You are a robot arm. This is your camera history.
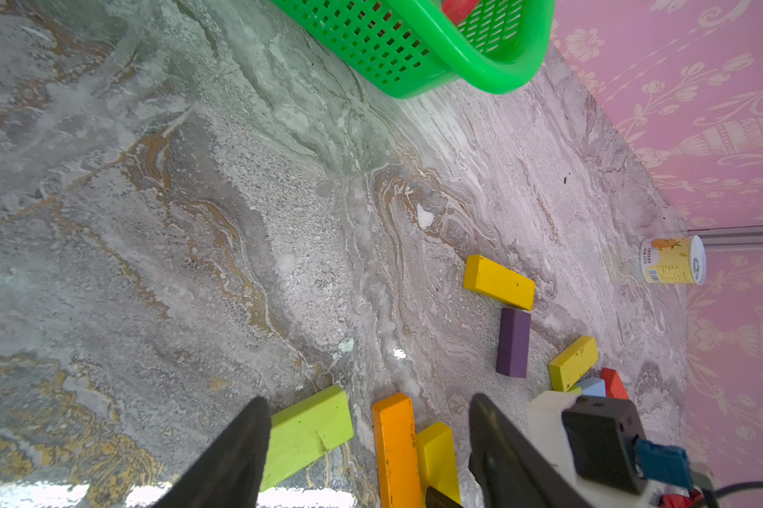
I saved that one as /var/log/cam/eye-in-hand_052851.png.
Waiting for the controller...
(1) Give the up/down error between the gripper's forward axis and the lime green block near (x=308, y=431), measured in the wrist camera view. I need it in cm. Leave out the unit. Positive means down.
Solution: 8.6
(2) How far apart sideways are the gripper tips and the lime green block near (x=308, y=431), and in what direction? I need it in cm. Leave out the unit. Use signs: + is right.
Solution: -3.7
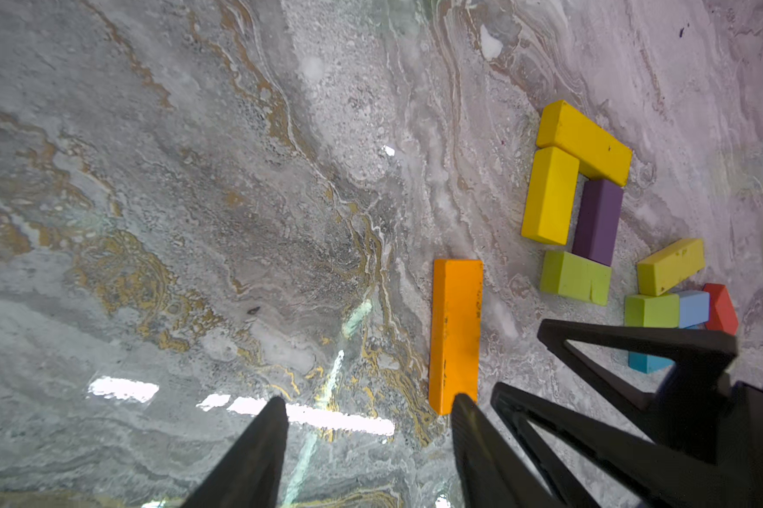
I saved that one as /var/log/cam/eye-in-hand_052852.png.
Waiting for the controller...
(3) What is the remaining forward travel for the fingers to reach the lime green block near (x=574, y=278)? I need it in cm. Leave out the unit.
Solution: 12.0
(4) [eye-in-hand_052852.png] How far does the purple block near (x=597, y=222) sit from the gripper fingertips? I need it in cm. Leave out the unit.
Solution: 22.9
